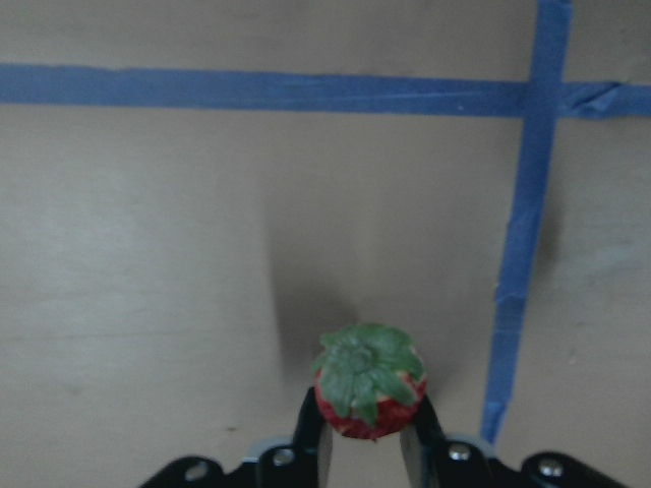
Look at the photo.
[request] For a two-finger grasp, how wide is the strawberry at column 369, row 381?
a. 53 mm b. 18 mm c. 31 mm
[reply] c
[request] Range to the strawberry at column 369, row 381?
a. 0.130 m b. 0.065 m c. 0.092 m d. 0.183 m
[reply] a
